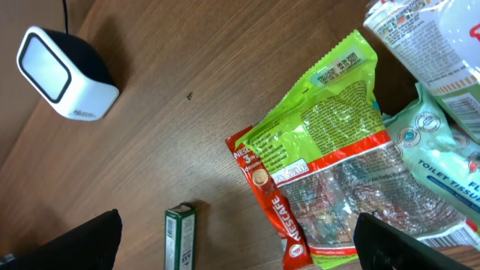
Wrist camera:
Would a small leftward step of the gripper, as seen by the wrist camera, shrink its side-to-side gap to the packet at pixel <320, 142>? Answer: no
From the wrist camera's view, which side of the packet at pixel <320, 142> faces toward the gripper: left or right? Answer: left
